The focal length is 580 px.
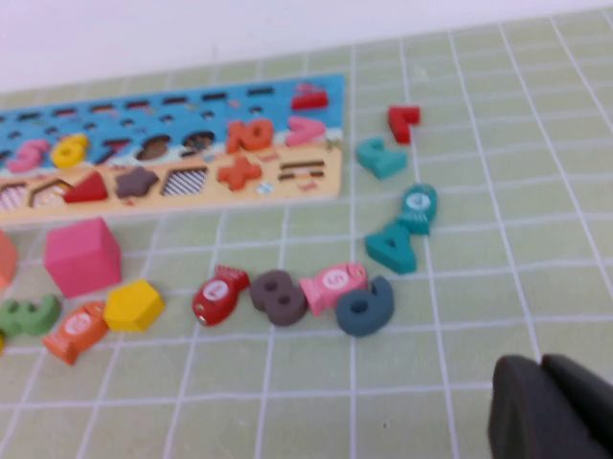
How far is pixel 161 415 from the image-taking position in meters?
0.313

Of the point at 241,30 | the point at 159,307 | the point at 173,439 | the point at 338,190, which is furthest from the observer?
the point at 241,30

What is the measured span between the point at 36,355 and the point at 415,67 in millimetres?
398

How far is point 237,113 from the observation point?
0.522 metres

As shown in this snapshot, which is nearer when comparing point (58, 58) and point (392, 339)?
point (392, 339)

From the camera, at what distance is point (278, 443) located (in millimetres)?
291

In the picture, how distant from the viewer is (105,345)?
0.354m

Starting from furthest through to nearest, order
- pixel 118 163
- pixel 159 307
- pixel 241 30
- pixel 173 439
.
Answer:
1. pixel 241 30
2. pixel 118 163
3. pixel 159 307
4. pixel 173 439

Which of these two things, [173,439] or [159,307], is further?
[159,307]

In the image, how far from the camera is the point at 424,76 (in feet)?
1.722

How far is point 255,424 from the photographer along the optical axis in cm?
30.1

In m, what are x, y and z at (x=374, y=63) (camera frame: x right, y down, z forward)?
(0.073, -0.166, 0.556)

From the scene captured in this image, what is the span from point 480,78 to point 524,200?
0.537 ft

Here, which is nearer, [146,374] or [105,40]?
[146,374]

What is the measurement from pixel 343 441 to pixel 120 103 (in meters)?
0.416

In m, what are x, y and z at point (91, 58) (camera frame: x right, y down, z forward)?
(-0.224, -0.193, 0.630)

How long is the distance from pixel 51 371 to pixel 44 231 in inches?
5.33

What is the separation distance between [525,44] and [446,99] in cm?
11.2

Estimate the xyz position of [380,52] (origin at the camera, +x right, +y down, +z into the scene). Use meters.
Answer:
(0.081, -0.182, 0.571)

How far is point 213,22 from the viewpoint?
0.602m

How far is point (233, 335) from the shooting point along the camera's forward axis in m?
0.345

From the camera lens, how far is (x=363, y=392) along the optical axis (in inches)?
11.99
